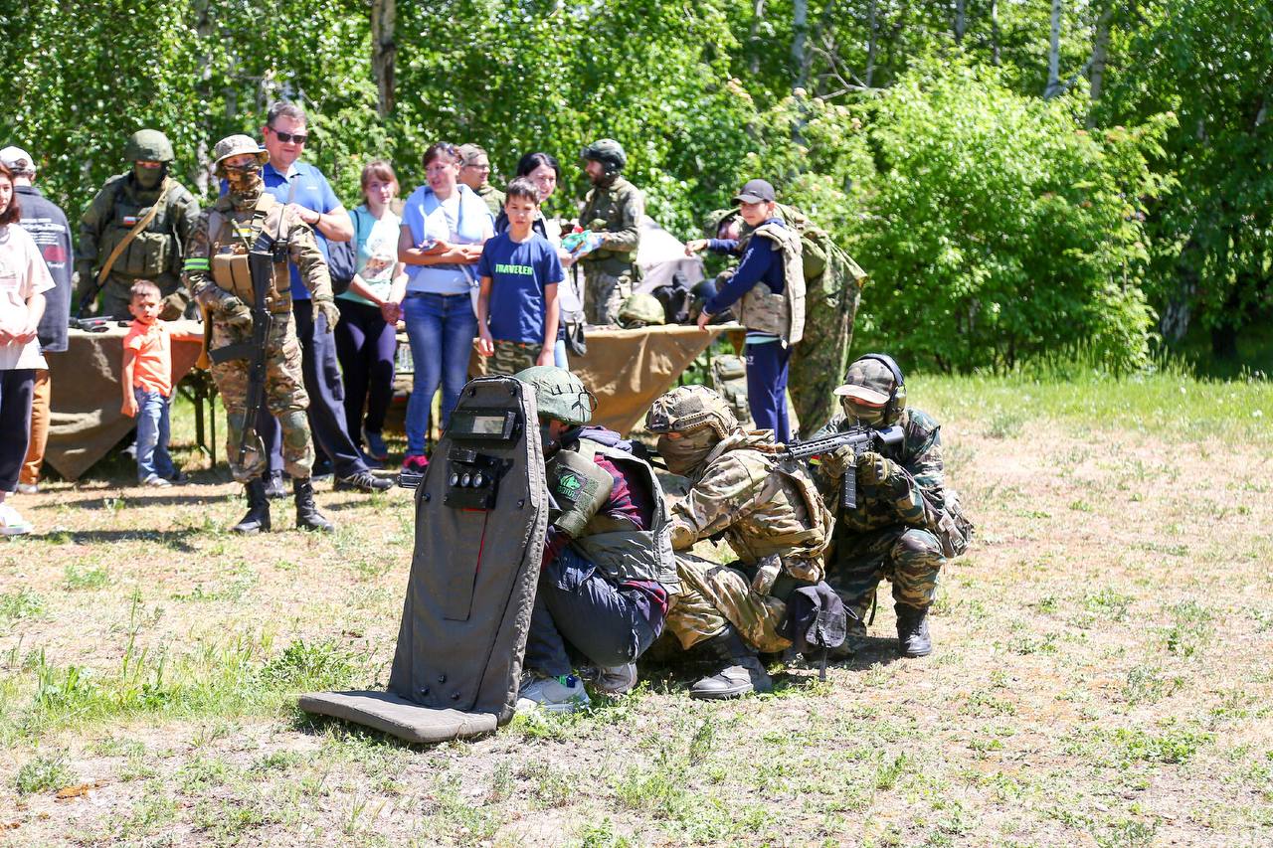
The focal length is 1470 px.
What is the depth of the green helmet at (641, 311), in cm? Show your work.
Opposite edges: (618, 312), (665, 312)
Real span ≈ 34.3 cm
Apparent span = 665 - 618 = 47 px
Depth = focal length · real span / apparent span = 1470 · 34.3 / 47 = 1072.8 cm
